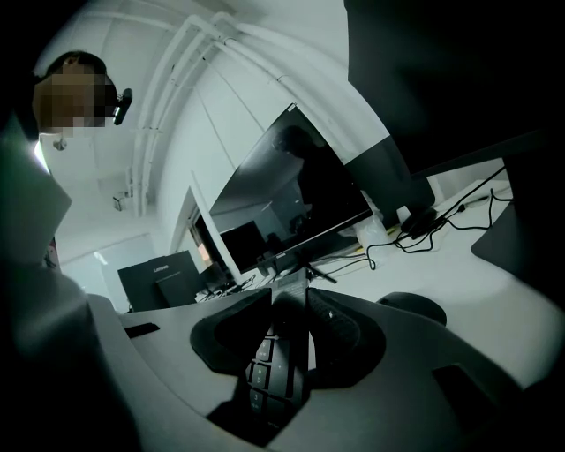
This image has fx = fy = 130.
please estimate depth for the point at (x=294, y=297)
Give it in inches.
4.0
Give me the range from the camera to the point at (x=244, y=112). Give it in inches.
25.9
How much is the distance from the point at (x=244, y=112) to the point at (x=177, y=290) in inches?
45.5
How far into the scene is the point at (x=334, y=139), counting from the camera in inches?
16.2
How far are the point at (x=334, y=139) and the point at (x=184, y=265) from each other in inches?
45.3
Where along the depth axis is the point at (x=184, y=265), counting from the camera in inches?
30.9
